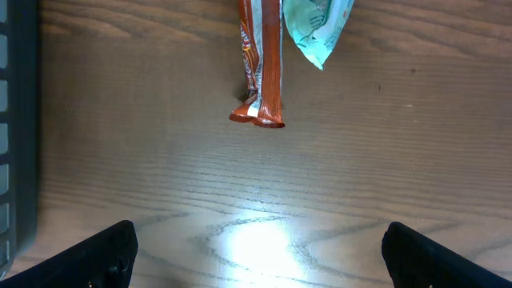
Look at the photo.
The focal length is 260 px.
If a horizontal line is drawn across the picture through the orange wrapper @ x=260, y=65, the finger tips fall below it.
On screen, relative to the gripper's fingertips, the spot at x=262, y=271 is lower.
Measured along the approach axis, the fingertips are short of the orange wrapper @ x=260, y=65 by 0.16 meters.
